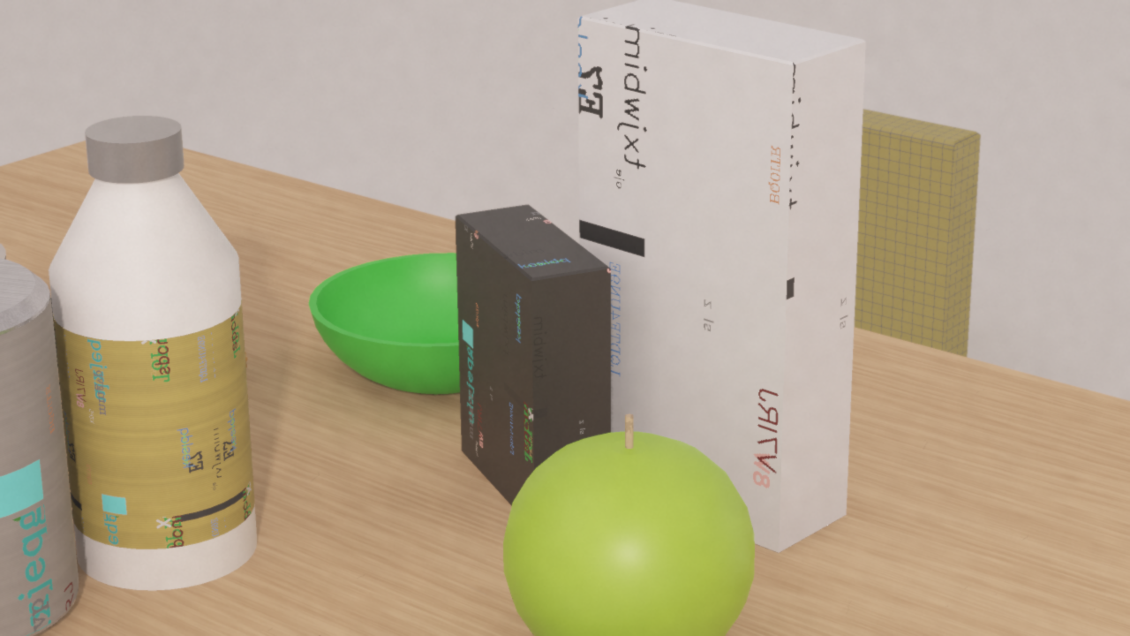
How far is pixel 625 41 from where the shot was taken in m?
0.745

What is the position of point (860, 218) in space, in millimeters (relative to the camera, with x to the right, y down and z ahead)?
(329, -111, 2535)

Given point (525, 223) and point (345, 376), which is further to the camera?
point (345, 376)

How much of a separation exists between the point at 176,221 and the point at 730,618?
0.212 m

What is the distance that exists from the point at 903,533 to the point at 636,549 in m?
0.157

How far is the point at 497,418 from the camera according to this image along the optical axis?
0.796 meters

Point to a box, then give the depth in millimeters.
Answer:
(728,242), 738 millimeters

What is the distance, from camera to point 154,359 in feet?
2.339

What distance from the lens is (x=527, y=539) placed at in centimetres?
66.7

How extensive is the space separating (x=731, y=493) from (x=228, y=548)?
0.586ft

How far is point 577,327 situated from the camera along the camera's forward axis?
0.757m

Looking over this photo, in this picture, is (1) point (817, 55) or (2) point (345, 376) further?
(2) point (345, 376)

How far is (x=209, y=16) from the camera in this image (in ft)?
13.863

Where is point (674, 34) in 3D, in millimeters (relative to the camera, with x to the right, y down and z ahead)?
(35, -92, 733)

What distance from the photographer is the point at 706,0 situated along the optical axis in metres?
4.308

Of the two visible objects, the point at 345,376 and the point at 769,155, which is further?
the point at 345,376

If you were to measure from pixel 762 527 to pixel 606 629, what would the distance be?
0.400ft

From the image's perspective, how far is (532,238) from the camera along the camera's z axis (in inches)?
30.72
